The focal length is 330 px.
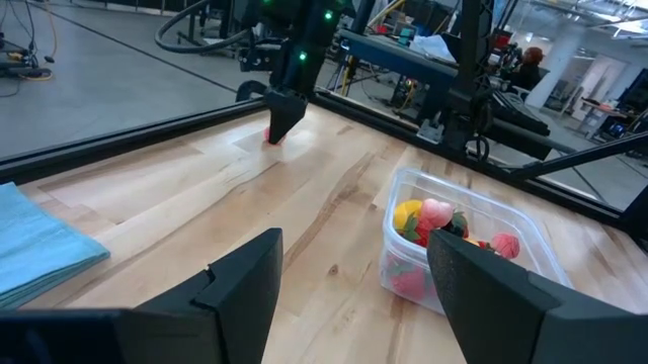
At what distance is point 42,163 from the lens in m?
0.328

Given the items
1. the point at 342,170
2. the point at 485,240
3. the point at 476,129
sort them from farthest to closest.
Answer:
the point at 476,129 > the point at 342,170 > the point at 485,240

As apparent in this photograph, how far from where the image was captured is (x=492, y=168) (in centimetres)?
73.2

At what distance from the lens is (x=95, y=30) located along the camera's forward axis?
334.9cm

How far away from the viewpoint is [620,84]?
12.478 feet

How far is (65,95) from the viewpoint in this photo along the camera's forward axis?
6.708ft

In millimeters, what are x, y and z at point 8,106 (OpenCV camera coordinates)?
(-1736, -434, 1773)

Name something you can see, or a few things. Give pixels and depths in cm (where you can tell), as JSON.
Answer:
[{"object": "clear square tupperware", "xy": [413, 277]}, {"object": "teal folded cloth", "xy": [35, 254], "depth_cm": 23.9}]

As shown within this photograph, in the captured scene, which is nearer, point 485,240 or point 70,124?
point 485,240

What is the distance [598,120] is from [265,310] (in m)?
4.910

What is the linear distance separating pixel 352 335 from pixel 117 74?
3.027 m

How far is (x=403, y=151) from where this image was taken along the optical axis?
2.333 ft

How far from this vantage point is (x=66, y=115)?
6.082 ft

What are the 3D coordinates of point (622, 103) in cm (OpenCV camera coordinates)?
(346.7, -96.9, 380.7)

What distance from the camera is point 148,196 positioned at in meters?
0.346

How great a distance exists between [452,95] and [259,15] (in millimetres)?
423

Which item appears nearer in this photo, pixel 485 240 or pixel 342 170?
pixel 485 240
